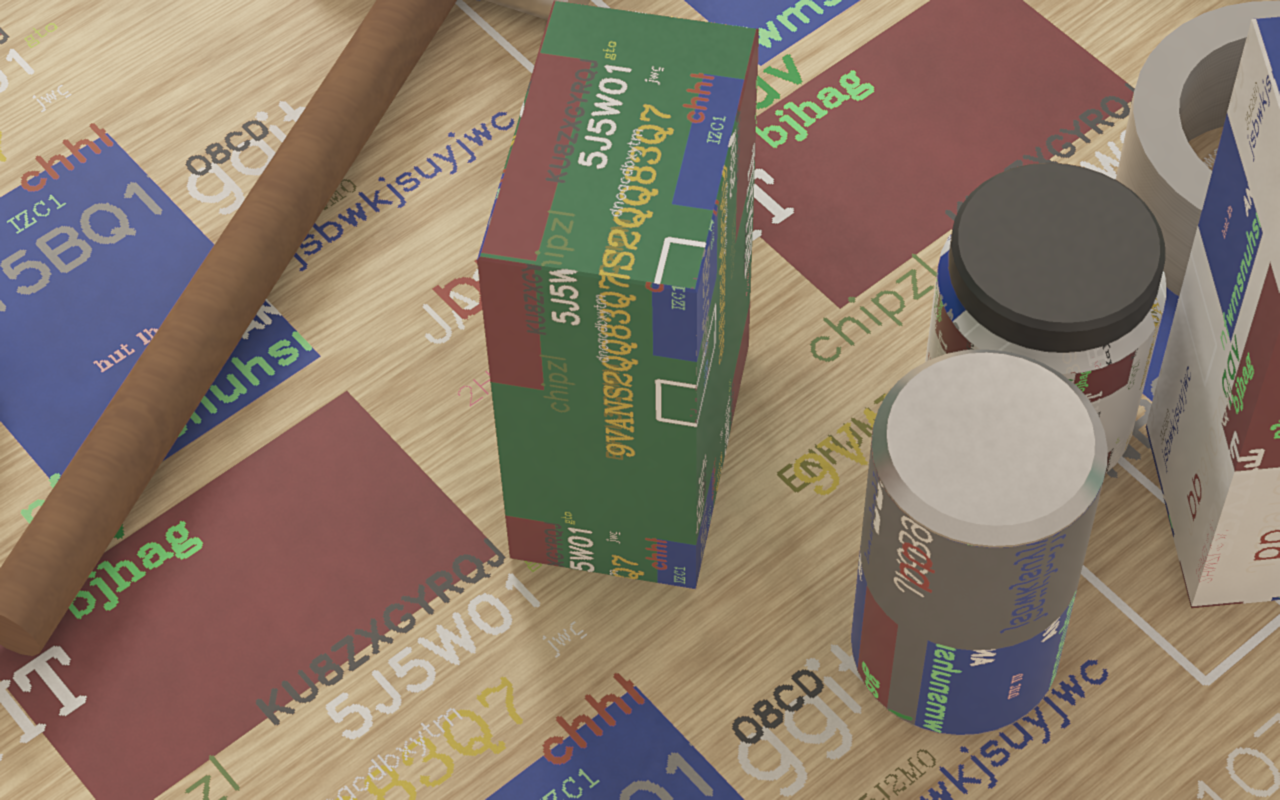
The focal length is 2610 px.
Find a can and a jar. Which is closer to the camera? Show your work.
Can: pixel (973, 538), depth ≈ 71.5 cm
Jar: pixel (1057, 283), depth ≈ 79.2 cm
Compare the depths: 71.5 < 79.2
Answer: can
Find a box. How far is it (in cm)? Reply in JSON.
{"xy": [622, 289], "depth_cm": 71.7}
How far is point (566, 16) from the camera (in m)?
0.769
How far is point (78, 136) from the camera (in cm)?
95.7
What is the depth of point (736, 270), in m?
0.812
